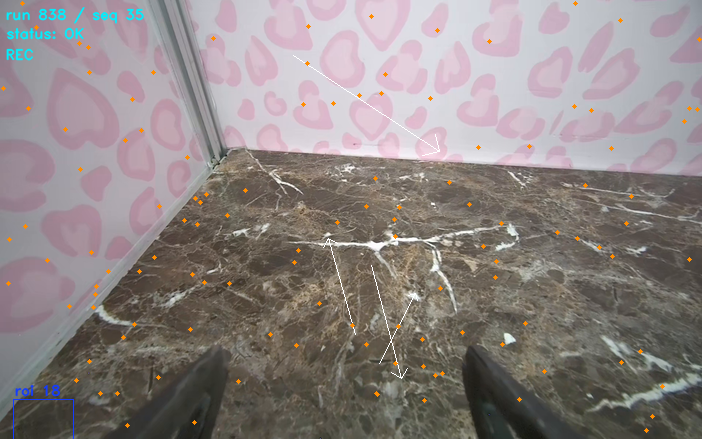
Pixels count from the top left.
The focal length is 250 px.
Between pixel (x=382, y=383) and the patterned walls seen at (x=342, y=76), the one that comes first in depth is pixel (x=382, y=383).
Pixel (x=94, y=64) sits 10.8 inches from the camera.
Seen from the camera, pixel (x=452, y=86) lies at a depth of 15.3 inches.
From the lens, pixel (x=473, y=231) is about 11.9 inches away.
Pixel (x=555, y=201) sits 13.7 inches from the camera.
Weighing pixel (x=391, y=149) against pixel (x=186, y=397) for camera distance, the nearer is pixel (x=186, y=397).
